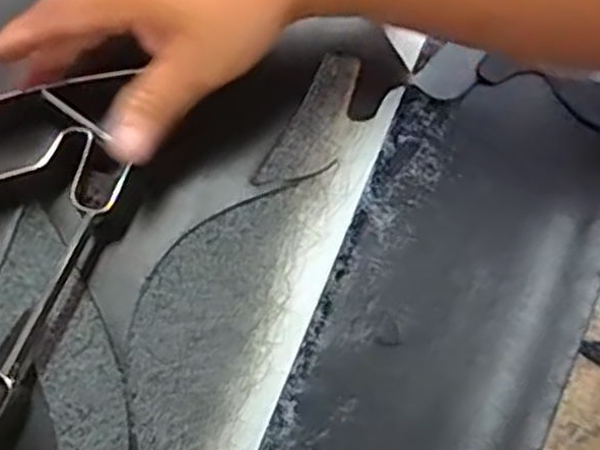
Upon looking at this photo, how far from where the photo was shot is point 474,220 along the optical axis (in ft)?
1.48

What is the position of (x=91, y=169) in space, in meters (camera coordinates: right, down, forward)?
(-0.108, -0.029, 0.389)

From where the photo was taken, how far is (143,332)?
386 mm

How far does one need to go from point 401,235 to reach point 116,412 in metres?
0.19

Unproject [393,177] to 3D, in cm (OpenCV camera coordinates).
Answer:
(5.4, -2.7, 45.7)

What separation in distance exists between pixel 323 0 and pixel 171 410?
0.21 m

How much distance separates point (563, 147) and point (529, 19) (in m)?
0.12

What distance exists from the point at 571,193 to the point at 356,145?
0.13 m

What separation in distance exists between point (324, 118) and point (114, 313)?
15.5 centimetres

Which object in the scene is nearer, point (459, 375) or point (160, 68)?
point (160, 68)

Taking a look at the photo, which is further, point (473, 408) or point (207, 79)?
point (473, 408)

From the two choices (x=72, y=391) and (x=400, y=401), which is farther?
(x=400, y=401)

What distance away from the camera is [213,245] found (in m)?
0.40

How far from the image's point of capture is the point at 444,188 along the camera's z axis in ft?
1.50

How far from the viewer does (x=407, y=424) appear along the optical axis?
0.42 m

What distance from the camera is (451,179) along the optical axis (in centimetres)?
45.7

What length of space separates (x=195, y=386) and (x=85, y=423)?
0.195ft

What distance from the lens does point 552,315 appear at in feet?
1.40

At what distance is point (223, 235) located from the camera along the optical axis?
405 millimetres

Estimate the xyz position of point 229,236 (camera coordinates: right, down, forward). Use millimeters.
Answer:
(-38, 6, 405)

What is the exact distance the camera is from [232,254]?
40.2cm
